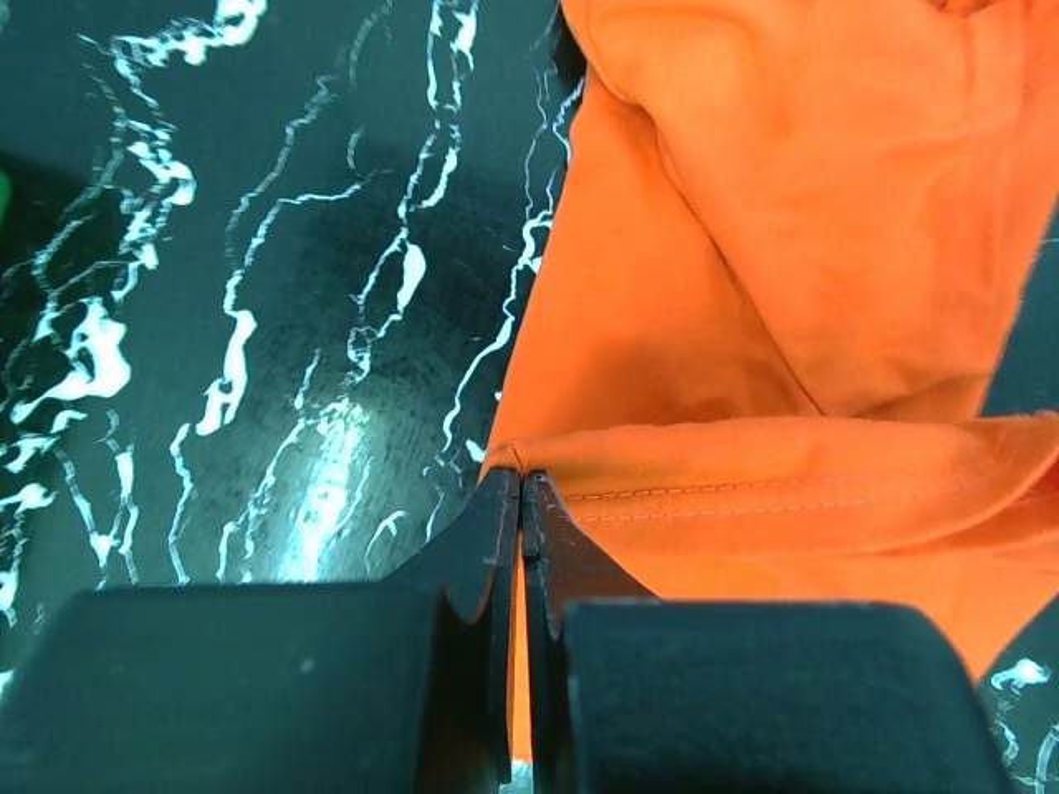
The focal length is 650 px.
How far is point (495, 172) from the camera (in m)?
0.261
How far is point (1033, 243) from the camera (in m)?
0.254
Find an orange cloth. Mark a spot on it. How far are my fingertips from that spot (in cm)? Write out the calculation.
Where the fingertips would meet: pixel (523, 486), depth ≈ 14.9 cm
Orange cloth: pixel (811, 191), depth ≈ 24.9 cm
Ahead = object depth - fingertip depth = 24.9 - 14.9 = 10.0 cm
Right of the fingertips ≈ 11.0 cm
Down from the fingertips ≈ -10.2 cm
Distance = √(ahead² + right² + down²) = √(10.0² + 11.0² + (-10.2)²) = 18.0 cm
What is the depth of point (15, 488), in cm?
25.7
